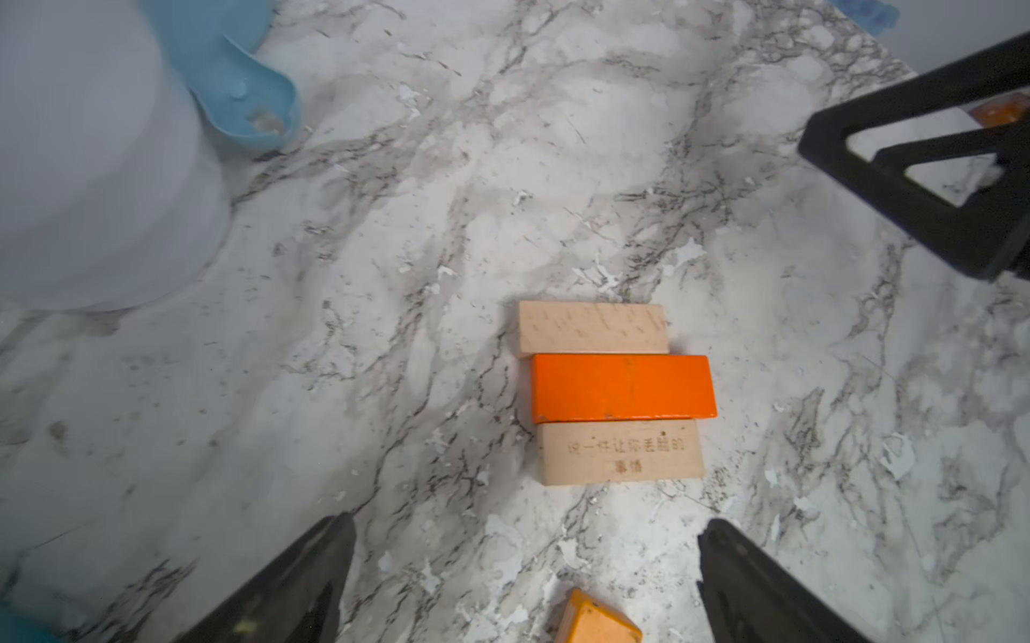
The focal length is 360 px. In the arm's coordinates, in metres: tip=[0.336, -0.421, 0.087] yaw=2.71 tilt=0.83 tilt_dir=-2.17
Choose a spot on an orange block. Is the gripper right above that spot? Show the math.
Orange block: pixel (585, 387)
Spot straight below the gripper: (492, 505)
Gap right in the picture ≈ 0.040 m
Gap up in the picture ≈ 0.048 m
Picture right, in the arm's axes = (cos(yaw), sin(yaw)) = (cos(2.71), sin(2.71)) = (-0.908, 0.418)
Picture up, in the arm's axes = (-sin(yaw), cos(yaw)) = (-0.418, -0.908)
Move = gap right × picture right + gap up × picture up = 0.040 × (-0.908, 0.418) + 0.048 × (-0.418, -0.908) = (-0.056, -0.027) m
Target = tip + move = (0.336, -0.421) + (-0.056, -0.027) = (0.280, -0.448) m
Distance to move = √((-0.056)² + (-0.027)²) = 0.062 m
Lined up (within 0.02 m)? 0.062 ≥ 0.02, so no
